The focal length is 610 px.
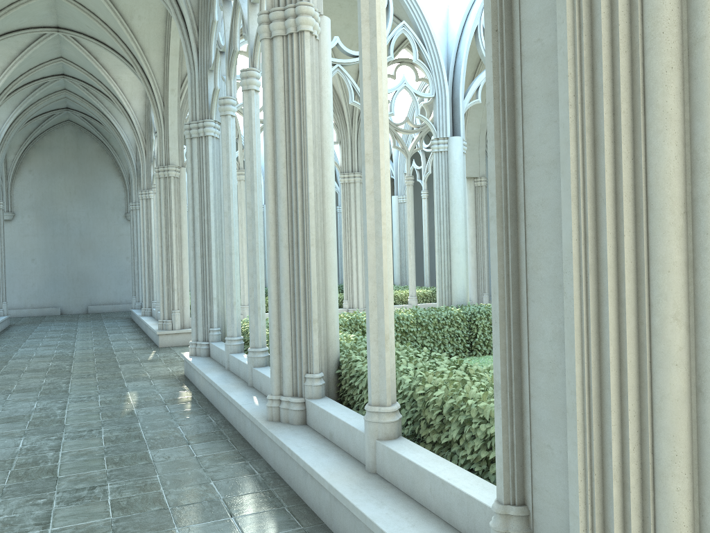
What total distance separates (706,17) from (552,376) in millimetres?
1285

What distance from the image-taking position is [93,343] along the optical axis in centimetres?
1470

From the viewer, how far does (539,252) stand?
2324 mm

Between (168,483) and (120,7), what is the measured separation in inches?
428

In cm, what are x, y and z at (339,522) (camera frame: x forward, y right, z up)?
(395, -10, -164)

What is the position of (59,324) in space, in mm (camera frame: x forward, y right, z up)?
(20246, -9737, -1906)

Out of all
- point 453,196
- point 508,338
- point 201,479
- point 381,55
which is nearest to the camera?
point 508,338

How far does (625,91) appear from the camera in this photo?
6.59 feet

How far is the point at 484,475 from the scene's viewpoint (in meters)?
3.75

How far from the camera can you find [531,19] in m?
2.32

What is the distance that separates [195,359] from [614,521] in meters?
8.08

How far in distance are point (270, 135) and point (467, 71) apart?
479 inches

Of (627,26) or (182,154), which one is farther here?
(182,154)

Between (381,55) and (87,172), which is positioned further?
(87,172)

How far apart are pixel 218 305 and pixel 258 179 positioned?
317 centimetres

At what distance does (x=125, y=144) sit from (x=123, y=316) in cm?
630

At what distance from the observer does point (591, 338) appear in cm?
204

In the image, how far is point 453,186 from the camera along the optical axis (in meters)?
11.5

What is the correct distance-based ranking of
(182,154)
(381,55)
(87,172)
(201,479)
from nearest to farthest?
(381,55), (201,479), (182,154), (87,172)

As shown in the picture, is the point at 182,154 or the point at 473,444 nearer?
the point at 473,444

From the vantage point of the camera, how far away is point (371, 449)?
163 inches

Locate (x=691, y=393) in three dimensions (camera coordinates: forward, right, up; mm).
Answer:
(1977, 1082, -409)

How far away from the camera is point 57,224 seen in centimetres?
2459
